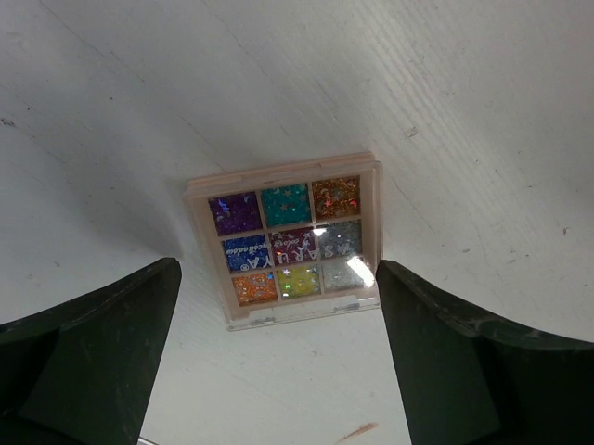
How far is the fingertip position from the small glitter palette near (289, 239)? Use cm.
1.2

